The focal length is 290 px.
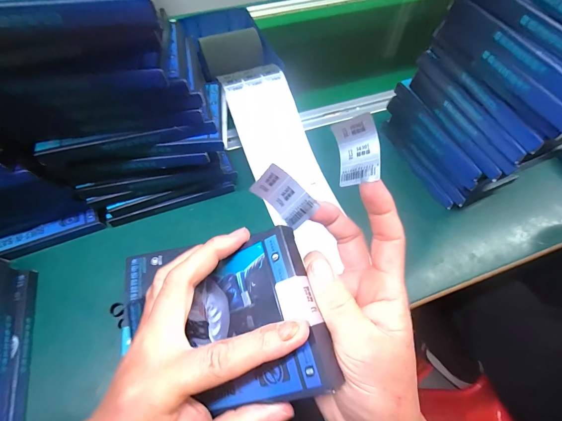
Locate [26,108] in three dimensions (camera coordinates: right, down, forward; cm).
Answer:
(-21.1, -8.4, 24.2)

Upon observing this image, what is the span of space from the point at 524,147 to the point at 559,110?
0.143 feet

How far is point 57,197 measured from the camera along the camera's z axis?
1.117 ft

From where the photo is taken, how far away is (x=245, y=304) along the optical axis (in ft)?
0.609

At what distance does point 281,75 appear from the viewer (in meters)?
0.441

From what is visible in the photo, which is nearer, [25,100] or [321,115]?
[25,100]

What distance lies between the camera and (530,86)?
0.256 meters

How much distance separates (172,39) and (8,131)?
0.546 feet

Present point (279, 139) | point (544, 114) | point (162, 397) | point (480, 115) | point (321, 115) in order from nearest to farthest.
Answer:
point (162, 397) < point (544, 114) < point (480, 115) < point (279, 139) < point (321, 115)

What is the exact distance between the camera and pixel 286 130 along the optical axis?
43.3 cm

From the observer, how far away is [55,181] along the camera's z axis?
313 millimetres

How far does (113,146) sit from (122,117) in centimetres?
3.5

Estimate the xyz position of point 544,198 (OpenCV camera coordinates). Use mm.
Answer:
(403, -18, 446)

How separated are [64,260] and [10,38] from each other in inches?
10.56

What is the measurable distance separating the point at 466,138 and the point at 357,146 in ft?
0.731

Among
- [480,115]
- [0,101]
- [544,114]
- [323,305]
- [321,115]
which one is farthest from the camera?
[321,115]

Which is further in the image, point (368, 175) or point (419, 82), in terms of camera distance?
point (419, 82)

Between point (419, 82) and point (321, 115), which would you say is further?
point (321, 115)

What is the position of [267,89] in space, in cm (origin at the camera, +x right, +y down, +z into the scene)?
(-2.0, -17.9, 43.3)

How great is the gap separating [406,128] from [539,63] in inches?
7.14

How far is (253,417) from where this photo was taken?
0.525 ft

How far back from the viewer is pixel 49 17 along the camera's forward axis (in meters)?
0.179

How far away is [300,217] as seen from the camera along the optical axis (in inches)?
7.95
